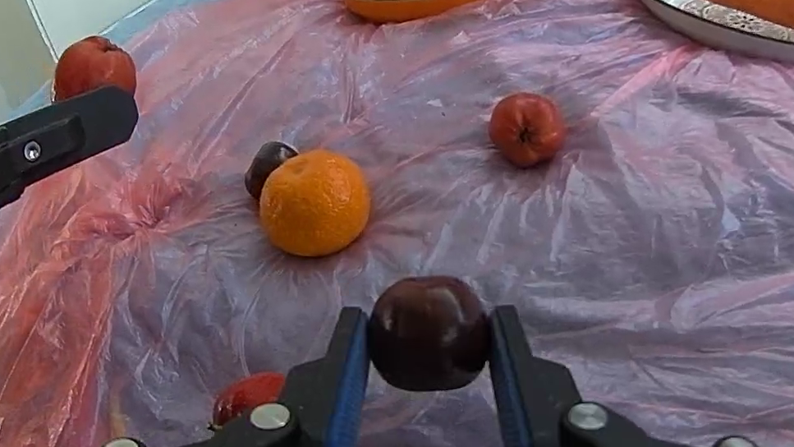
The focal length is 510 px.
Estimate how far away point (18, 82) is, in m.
0.777
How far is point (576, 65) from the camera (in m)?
0.257
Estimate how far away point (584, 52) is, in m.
0.266
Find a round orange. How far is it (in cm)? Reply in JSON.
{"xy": [315, 200], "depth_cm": 18.9}
